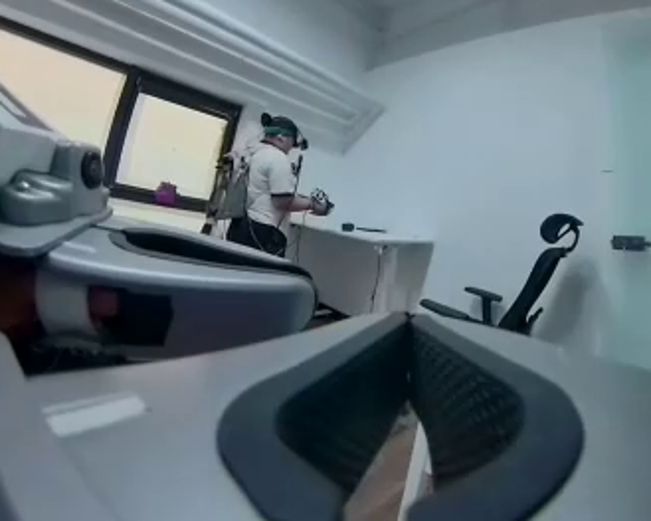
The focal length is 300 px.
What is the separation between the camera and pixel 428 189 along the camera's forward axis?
6.781ft

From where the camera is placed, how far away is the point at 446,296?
6.497 feet

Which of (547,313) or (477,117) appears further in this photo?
(477,117)

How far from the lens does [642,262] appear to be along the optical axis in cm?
98.2

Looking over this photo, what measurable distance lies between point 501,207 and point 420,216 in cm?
64.7

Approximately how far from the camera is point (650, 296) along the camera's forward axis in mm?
962

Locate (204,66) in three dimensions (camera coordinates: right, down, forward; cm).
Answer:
(-97.8, -133.8, 191.2)

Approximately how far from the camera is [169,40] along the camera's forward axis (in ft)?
5.47

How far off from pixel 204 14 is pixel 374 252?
197.5 cm

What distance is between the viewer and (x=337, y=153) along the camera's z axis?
2792mm

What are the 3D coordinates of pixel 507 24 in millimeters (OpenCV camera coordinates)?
(1270, -1686, 1424)

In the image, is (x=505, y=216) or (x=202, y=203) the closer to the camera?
(x=505, y=216)

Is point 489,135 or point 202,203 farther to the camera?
point 202,203

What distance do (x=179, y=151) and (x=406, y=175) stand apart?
1871mm

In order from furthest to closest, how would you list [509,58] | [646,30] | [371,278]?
[371,278]
[509,58]
[646,30]

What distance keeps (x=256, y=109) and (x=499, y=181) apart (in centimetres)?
201.8

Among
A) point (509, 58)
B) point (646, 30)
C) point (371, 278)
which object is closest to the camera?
point (646, 30)

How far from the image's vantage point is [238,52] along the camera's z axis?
1.79 metres

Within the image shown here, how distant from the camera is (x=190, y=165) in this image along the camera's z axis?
95.11 inches

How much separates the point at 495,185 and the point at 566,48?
1.05 m

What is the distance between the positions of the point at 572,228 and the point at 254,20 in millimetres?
2624

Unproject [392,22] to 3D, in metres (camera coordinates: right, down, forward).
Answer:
(0.579, -2.439, 2.386)

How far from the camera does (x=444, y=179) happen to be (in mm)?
1952
